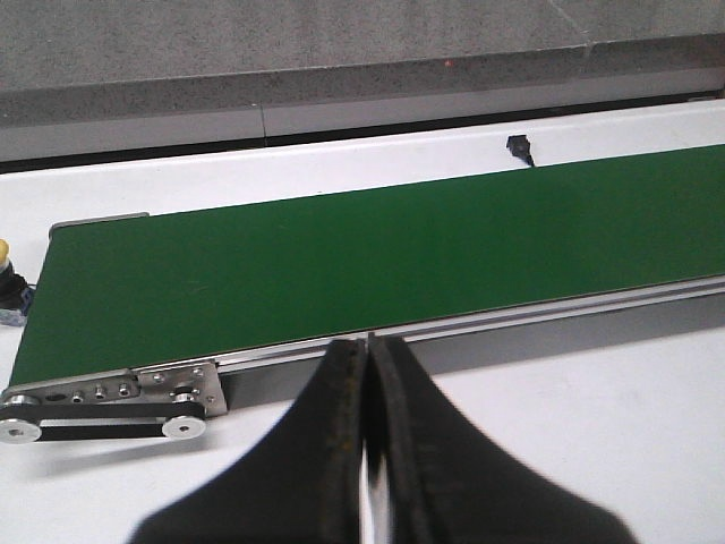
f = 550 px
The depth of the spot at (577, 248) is 43.2 cm.
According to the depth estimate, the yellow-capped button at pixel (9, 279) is 44.5 cm from the camera.
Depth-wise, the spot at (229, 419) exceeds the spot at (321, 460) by 33.8 cm.
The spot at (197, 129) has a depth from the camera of 62.2 cm.
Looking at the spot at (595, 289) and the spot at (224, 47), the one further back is the spot at (224, 47).
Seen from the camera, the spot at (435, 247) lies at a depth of 43.4 cm.
